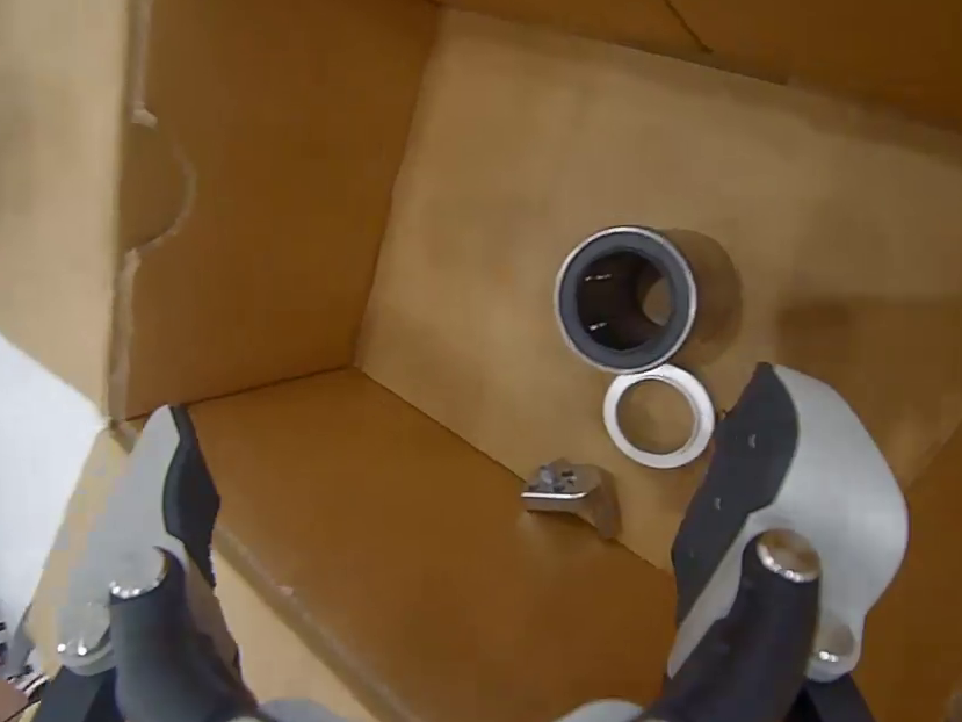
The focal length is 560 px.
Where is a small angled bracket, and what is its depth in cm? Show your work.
Position in the image: (572, 495)
Edge pixels: (530, 477), (618, 509)
Size in the image = sqrt((618 - 530)^2 + (509 - 477)^2) = 94 px
True size ≈ 4.8 cm
Depth = focal length * true size / size in the image = 560 * 4.8 / 94 = 28.6 cm
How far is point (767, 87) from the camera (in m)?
0.210
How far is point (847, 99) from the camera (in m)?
0.196
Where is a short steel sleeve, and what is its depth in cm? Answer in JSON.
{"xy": [624, 302], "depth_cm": 23.3}
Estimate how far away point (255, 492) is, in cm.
25.0
